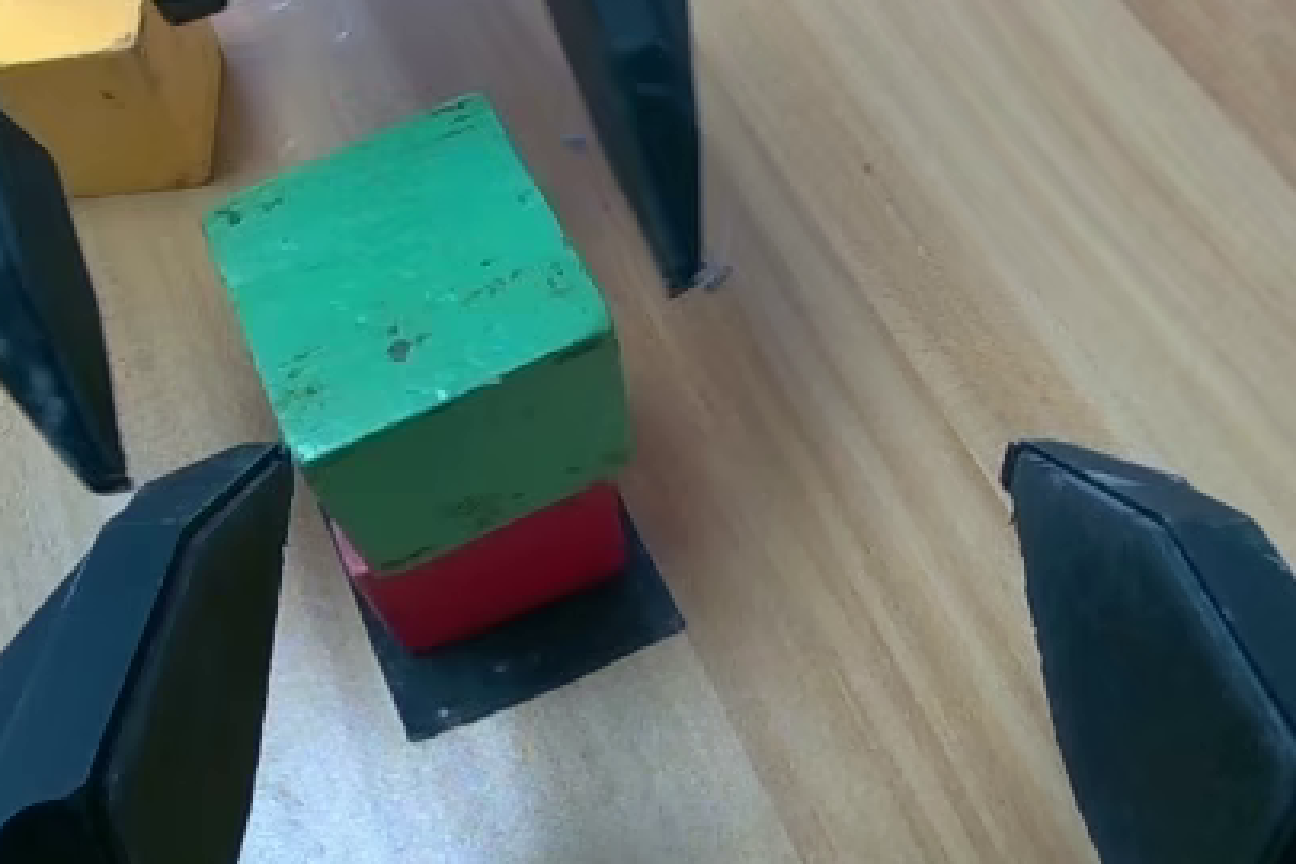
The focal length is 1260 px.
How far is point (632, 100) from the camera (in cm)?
15.4
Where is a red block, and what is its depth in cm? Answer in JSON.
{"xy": [568, 545], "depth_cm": 20.8}
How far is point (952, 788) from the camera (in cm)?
19.6
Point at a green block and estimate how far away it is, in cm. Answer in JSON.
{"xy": [424, 315], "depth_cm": 15.8}
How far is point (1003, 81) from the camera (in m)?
0.26
